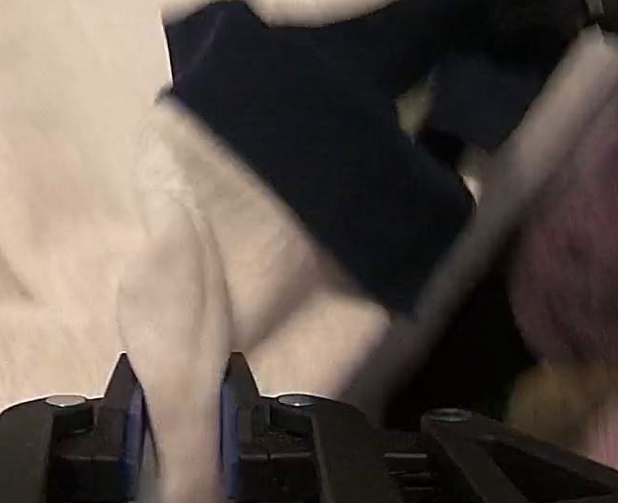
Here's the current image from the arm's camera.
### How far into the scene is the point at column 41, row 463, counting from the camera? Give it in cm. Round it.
8 centimetres.

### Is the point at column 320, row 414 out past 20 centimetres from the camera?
No.

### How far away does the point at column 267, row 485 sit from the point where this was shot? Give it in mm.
97 millimetres.

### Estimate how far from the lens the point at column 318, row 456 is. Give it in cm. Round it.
9 centimetres.

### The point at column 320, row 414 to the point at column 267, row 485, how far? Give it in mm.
13 millimetres.

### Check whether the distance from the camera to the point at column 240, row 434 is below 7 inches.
Yes.

